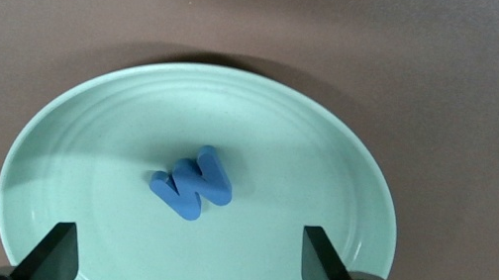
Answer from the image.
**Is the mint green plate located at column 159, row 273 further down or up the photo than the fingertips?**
The mint green plate located at column 159, row 273 is further down in the photo.

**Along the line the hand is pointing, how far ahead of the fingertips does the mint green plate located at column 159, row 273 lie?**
Still 6.5 cm.

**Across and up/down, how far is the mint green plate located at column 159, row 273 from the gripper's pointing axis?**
The gripper should go 2.4 cm to the left and 5.0 cm down.

